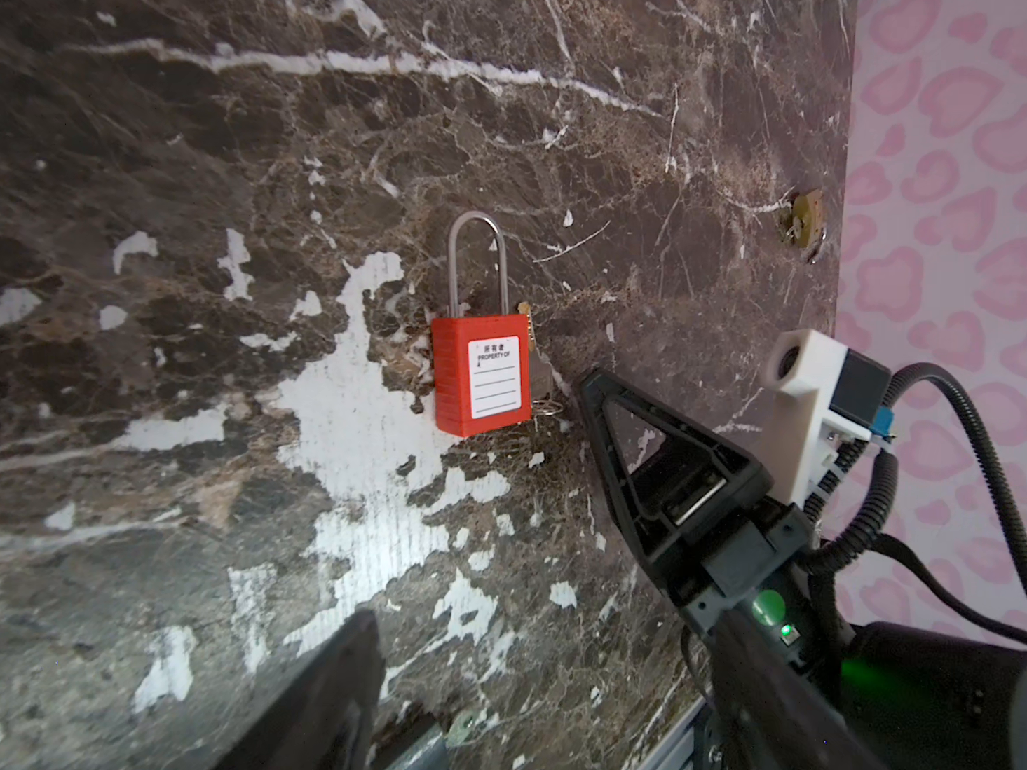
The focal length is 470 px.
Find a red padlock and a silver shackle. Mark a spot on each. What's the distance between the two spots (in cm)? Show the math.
Red padlock: at (483, 384), depth ~ 19.4 cm
Silver shackle: at (473, 215), depth ~ 19.5 cm
Difference across the image ~ 6.6 cm
Depth difference = 19.5 - 19.4 = 0.1 cm
Total distance = sqrt(difference across the image**2 + depth difference**2) = sqrt(6.6**2 + 0.1**2) = 6.6 cm
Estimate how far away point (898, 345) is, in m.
0.630
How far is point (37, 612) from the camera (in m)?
0.123
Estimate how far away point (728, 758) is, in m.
0.085
